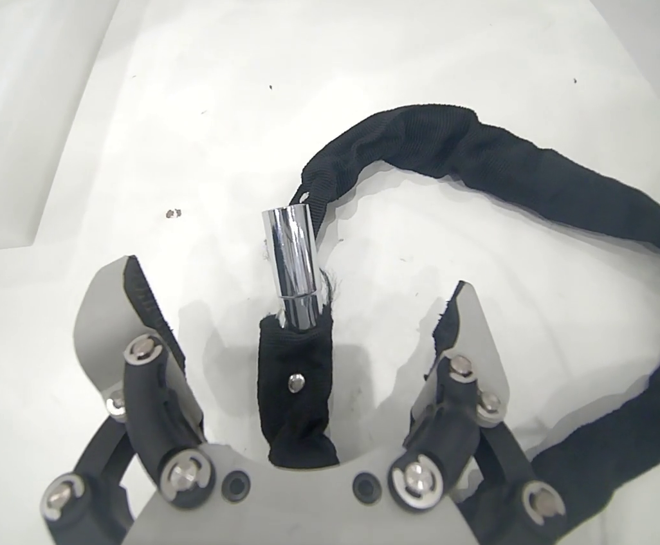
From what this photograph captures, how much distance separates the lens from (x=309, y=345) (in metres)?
0.117

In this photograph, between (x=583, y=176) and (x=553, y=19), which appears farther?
(x=553, y=19)

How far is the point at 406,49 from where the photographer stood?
19.8cm

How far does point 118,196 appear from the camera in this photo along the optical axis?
0.174 metres

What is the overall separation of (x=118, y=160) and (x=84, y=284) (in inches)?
3.31

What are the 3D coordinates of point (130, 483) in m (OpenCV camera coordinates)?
(-0.086, 0.091, 0.121)

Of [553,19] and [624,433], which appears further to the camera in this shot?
[553,19]

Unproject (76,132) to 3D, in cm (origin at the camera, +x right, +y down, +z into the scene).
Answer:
(-17.9, -9.9, 19.6)

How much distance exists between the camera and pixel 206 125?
0.615 feet

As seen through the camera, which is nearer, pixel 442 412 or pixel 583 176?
pixel 442 412

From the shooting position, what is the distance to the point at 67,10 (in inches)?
7.83

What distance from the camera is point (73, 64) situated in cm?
20.3

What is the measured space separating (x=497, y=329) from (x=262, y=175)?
0.139 metres

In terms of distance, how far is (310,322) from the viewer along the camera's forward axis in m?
0.117

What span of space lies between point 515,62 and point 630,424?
0.652ft

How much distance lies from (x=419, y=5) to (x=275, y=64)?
0.113 meters

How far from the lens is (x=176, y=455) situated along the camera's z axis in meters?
0.061

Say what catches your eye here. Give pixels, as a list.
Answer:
- black chain lock (554, 195)
